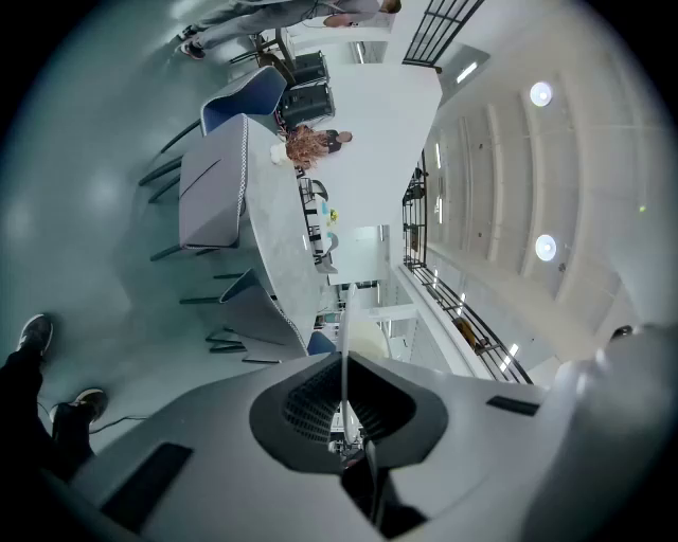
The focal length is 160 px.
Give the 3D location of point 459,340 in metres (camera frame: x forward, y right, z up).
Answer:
(2.156, 1.926, -1.106)

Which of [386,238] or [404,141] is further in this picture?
[386,238]

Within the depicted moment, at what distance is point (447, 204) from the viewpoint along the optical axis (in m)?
6.322

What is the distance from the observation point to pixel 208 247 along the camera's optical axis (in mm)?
454

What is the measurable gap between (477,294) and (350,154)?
247.94 inches

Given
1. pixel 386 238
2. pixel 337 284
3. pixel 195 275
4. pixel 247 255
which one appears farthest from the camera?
pixel 337 284

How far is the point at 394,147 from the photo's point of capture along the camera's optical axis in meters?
2.811

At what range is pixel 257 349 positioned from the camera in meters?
0.691

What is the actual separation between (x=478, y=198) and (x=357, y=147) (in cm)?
500.2

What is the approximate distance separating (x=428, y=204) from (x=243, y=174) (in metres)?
8.572

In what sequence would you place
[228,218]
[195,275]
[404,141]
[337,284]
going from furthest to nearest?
[337,284] → [404,141] → [195,275] → [228,218]

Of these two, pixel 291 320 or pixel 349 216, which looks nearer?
pixel 291 320

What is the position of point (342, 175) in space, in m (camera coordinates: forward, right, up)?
(3.103, 0.026, 2.096)

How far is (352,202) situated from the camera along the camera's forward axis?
11.070 feet

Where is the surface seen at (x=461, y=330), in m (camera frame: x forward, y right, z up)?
(2.937, 2.648, -1.283)

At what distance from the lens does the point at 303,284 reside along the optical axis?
96.5 centimetres

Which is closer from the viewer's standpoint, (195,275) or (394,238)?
(195,275)

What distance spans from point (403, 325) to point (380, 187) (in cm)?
388.0

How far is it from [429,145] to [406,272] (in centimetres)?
637.0

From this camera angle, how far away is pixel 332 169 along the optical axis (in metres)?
3.046

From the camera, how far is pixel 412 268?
5437mm

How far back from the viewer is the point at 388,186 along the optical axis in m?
3.206

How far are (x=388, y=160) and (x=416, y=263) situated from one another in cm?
370.9
